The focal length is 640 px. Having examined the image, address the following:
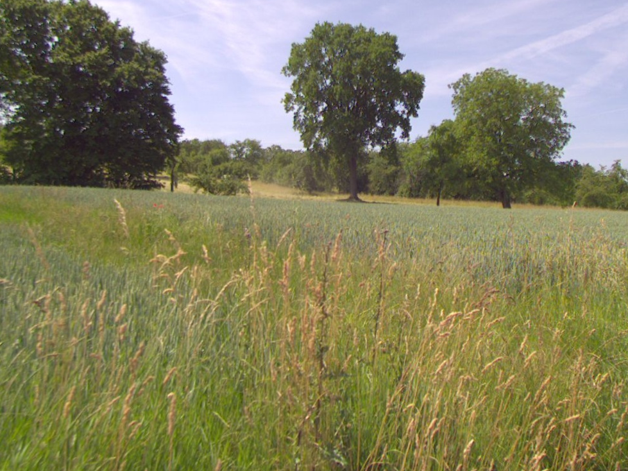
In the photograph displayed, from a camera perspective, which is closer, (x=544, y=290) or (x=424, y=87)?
(x=544, y=290)

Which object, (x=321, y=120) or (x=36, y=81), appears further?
(x=321, y=120)

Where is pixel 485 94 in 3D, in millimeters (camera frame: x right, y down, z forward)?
(17967, -14161, 65898)

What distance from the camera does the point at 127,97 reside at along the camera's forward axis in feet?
141

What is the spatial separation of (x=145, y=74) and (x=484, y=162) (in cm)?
3703

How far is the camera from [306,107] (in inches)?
2983

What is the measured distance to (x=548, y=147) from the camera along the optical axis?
67.9 metres

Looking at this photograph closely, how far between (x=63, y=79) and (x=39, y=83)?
11.2ft

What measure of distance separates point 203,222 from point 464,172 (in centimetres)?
5881

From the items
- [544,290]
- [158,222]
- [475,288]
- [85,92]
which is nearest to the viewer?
[544,290]

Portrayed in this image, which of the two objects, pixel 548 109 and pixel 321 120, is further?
pixel 321 120

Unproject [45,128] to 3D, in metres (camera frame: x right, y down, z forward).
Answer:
(-16.01, -6.20, 37.92)

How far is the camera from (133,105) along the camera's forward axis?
132ft

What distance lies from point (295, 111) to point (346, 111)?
836 cm

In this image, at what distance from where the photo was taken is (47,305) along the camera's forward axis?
14.5 feet

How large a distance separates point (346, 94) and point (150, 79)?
3186 centimetres

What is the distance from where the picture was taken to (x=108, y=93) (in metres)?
39.2

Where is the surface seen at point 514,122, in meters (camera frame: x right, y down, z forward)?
(21.00, -11.35, 66.19)

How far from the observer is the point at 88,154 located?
40601mm

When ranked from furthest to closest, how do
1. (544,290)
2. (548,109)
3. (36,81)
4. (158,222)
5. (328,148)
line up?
1. (328,148)
2. (548,109)
3. (36,81)
4. (158,222)
5. (544,290)

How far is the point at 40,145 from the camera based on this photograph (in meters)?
37.8

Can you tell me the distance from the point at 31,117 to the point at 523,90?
154 feet

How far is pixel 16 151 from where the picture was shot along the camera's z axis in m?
38.9
